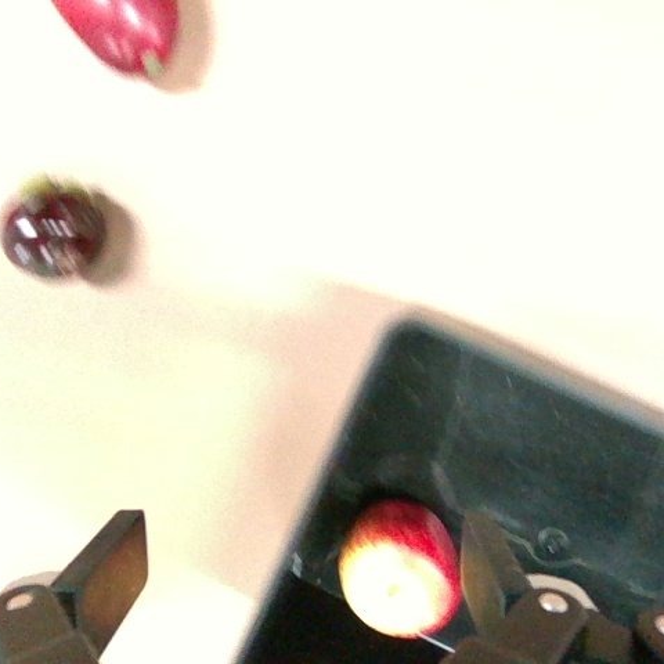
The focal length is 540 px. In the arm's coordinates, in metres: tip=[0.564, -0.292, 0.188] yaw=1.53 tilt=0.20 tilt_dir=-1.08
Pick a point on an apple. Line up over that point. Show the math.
Apple: at (399, 560)
Going straight down, the gripper lands at: (373, 377)
Offset right in the image ≈ 0.021 m
Offset up in the image ≈ -0.092 m
Image right, in the arm's axes = (cos(yaw), sin(yaw)) = (cos(1.53), sin(1.53)) = (0.041, 0.999)
Image up, in the arm's axes = (-sin(yaw), cos(yaw)) = (-0.999, 0.041)
Move = offset right * image right + offset up * image up = 0.021 * (0.041, 0.999) + (-0.092) * (-0.999, 0.041) = (0.093, 0.017) m
New position = tip + move = (0.564, -0.292) + (0.093, 0.017) = (0.657, -0.275) m
Length of the move = sqrt(0.093^2 + 0.017^2) = 0.095 m
Lined up already (within 0.02 m)? 0.095 >= 0.02, so no
